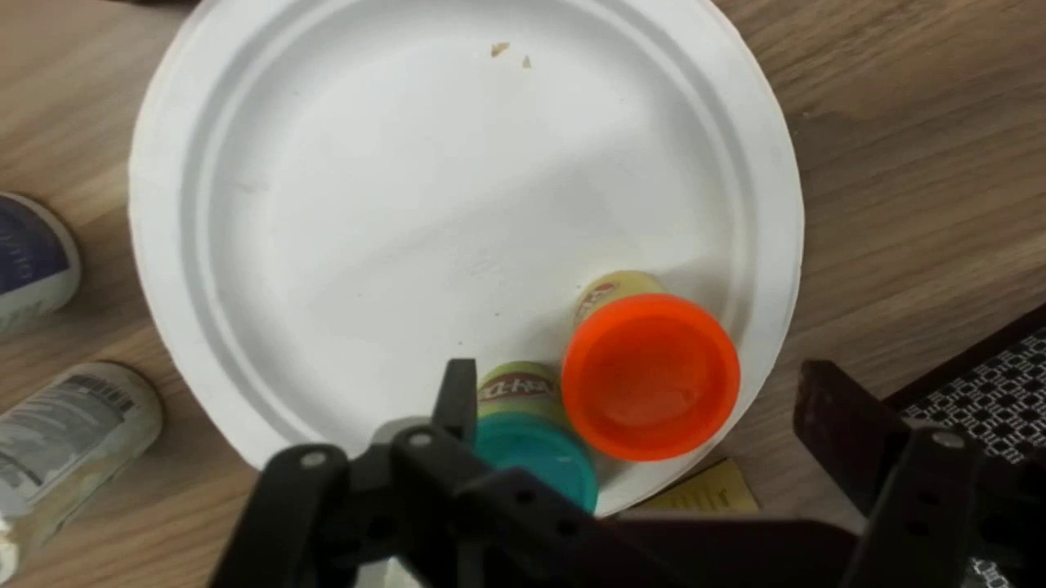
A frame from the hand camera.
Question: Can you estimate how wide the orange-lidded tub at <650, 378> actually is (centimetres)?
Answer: 5.0 cm

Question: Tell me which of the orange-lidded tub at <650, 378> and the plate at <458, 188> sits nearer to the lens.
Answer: The orange-lidded tub

